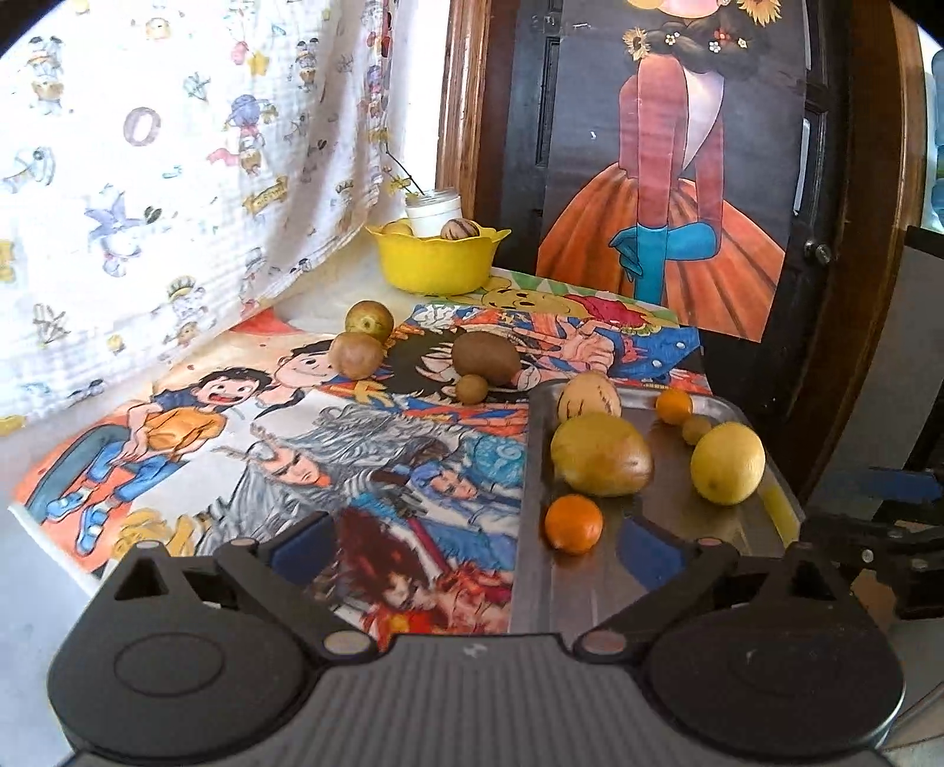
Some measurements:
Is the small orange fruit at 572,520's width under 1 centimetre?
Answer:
No.
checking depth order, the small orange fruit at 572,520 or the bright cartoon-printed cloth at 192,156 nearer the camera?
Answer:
The small orange fruit.
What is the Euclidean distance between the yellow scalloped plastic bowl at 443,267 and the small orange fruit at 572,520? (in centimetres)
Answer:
45.3 centimetres.
